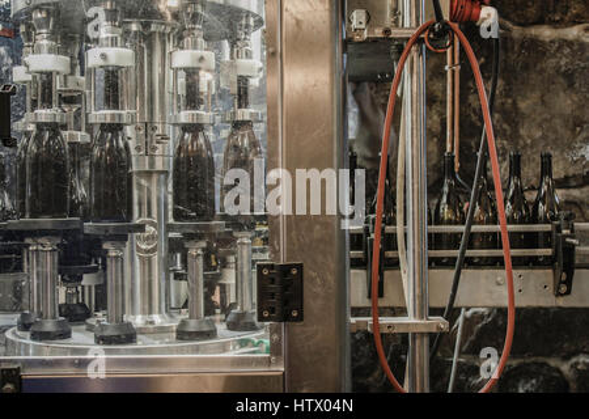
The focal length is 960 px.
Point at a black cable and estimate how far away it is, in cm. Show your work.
Location: (471, 202)
Edge pixels: (432, 359), (498, 37)
Span in pixels = sqrt((498 - 432)**2 + (359 - 37)**2) = 329 px
Physical span ~ 88.5 cm
Depth = focal length * physical span / span in pixels = 960 * 88.5 / 329 = 258.2 cm
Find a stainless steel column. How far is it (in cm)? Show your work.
Location: (151, 174)
Edge pixels: (151, 22), (151, 331)
Span in pixels = 331 - 22 = 309 px
Physical span ~ 80.6 cm
Depth = focal length * physical span / span in pixels = 960 * 80.6 / 309 = 250.4 cm
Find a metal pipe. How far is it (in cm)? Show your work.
Location: (114, 282)
Edge pixels: (114, 242), (115, 324)
Span in pixels = sqrt((115 - 114)**2 + (324 - 242)**2) = 82 px
Physical span ~ 21.0 cm
Depth = focal length * physical span / span in pixels = 960 * 21.0 / 82 = 245.9 cm
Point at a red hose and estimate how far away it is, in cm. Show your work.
Location: (498, 197)
Edge pixels: (432, 21), (482, 390)
Span in pixels = sqrt((482 - 432)**2 + (390 - 21)**2) = 372 px
Physical span ~ 93.2 cm
Depth = focal length * physical span / span in pixels = 960 * 93.2 / 372 = 240.5 cm
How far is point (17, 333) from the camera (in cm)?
248.5
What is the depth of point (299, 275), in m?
2.353
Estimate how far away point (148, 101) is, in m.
2.509
